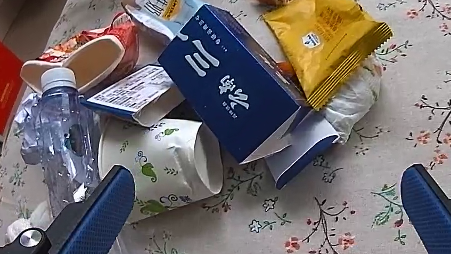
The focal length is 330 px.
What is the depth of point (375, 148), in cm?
22.3
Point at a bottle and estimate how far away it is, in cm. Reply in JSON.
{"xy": [64, 134], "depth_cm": 20.9}
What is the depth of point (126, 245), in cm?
22.4
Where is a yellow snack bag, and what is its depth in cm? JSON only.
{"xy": [325, 45], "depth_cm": 25.2}
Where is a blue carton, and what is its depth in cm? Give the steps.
Location: (229, 84)
Opposite edges: (199, 115), (264, 58)
Size in the image = √((264 − 199)² + (115 − 58)²) = 86 px
Real size ≈ 5.9 cm
Distance = focal length × real size ÷ size in the image = 330 × 5.9 ÷ 86 = 22.6 cm
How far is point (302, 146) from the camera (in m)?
0.217
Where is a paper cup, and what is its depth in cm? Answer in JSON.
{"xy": [158, 162], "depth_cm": 20.4}
